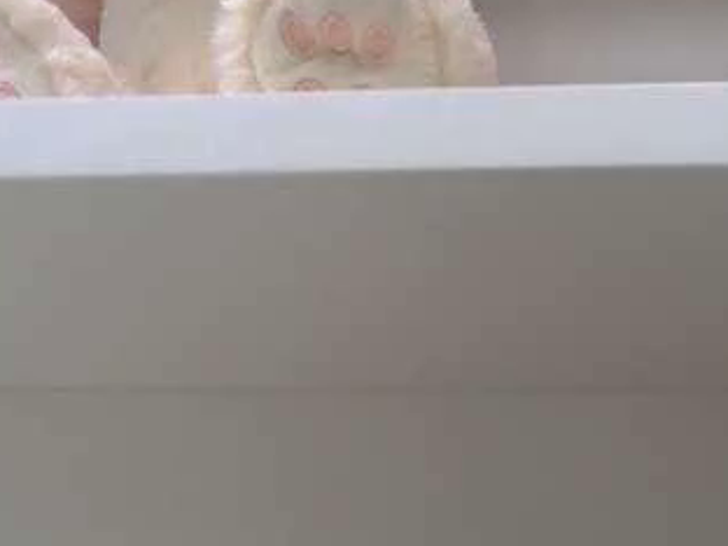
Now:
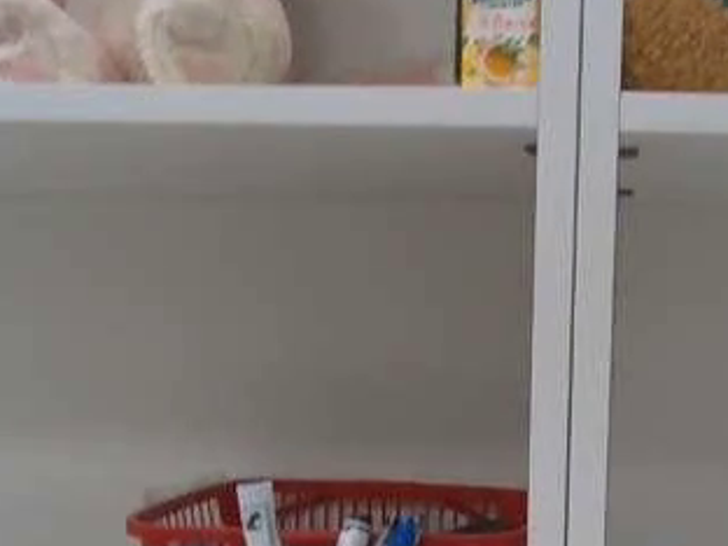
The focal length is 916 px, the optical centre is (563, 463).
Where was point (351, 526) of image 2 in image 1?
out of view
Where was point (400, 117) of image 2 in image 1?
out of view
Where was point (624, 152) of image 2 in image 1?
out of view
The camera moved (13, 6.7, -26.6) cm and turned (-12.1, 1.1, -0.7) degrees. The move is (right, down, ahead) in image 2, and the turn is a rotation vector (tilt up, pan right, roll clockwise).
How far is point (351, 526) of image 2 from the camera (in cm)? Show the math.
Match in image 1: out of view, so can't triangulate
Estimated depth ≈ 49.9 cm
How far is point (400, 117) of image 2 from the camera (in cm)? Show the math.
Match in image 1: out of view, so can't triangulate
Estimated depth ≈ 43.1 cm
